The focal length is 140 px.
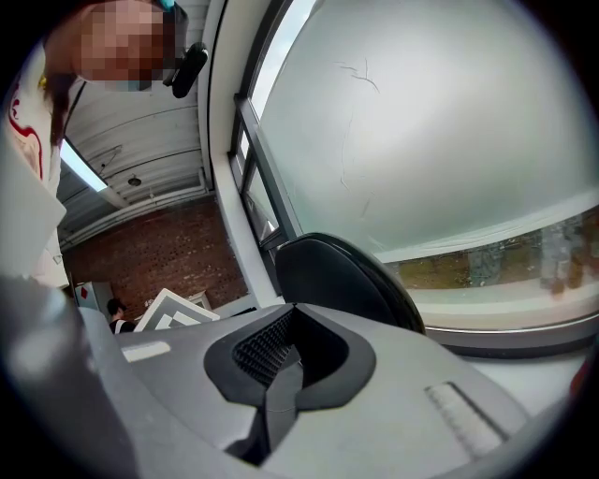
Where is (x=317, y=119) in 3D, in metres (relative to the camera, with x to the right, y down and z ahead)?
(0.098, -0.534, 0.535)

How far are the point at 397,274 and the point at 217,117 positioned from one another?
2.016m

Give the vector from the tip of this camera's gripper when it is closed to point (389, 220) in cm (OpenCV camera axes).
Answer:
(33.9, -11.1, 34.3)

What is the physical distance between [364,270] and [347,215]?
1.749ft

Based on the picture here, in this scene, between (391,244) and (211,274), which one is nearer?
(391,244)

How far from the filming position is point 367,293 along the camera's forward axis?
11.8 centimetres

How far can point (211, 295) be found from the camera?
2.249 metres

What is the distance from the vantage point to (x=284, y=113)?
68.8cm

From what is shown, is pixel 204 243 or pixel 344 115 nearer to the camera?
pixel 344 115

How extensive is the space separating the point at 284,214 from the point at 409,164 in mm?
739

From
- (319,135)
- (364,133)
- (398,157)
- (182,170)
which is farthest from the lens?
(182,170)

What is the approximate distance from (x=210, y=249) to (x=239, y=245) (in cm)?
119.1

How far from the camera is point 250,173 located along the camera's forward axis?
1.383 metres

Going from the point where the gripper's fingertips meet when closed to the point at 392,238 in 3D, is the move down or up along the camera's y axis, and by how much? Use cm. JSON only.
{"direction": "up", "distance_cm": 4.8}

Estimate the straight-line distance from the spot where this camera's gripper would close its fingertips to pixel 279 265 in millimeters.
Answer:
274

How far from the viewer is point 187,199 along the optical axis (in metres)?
2.265

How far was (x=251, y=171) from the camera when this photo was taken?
4.426 ft

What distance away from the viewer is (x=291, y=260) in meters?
0.285

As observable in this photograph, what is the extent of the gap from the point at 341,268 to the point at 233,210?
1.800 meters

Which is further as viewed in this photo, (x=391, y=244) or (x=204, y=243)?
(x=204, y=243)

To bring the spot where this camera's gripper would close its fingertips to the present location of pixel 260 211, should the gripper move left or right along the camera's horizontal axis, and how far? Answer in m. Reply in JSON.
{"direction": "left", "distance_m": 0.448}

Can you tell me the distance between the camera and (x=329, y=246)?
14.4cm

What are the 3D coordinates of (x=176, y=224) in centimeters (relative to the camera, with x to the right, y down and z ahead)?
(-221.9, -23.2, 217.4)

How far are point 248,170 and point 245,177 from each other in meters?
0.123

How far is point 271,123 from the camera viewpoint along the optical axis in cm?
82.9

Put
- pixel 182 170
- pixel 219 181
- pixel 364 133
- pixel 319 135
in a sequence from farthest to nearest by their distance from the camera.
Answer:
pixel 182 170, pixel 219 181, pixel 319 135, pixel 364 133

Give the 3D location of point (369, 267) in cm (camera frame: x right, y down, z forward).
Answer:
(6.4, 2.7, 11.4)
